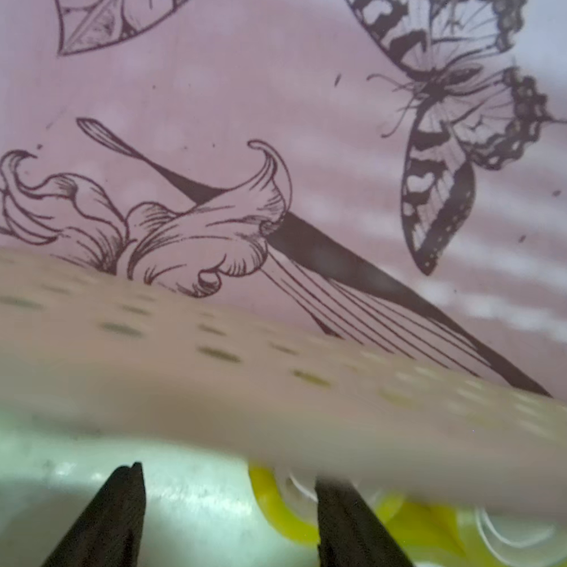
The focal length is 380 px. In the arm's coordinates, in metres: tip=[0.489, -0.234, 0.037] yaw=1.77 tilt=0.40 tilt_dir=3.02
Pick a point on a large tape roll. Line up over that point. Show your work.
Large tape roll: at (284, 491)
Spot straight below the gripper: (224, 448)
Offset right in the picture ≈ 0.016 m
Offset up in the picture ≈ -0.007 m
Picture right, in the arm's axes = (cos(yaw), sin(yaw)) = (cos(1.77), sin(1.77)) = (-0.198, 0.980)
Picture up, in the arm's axes = (-sin(yaw), cos(yaw)) = (-0.980, -0.198)
Move = offset right × picture right + offset up × picture up = 0.016 × (-0.198, 0.980) + (-0.007) × (-0.980, -0.198) = (0.004, 0.017) m
Goal = tip + move = (0.489, -0.234) + (0.004, 0.017) = (0.493, -0.217) m
Length of the move = √(0.004² + 0.017²) = 0.017 m
Lined up to begin with (within 0.02 m)? 0.017 < 0.02, so yes
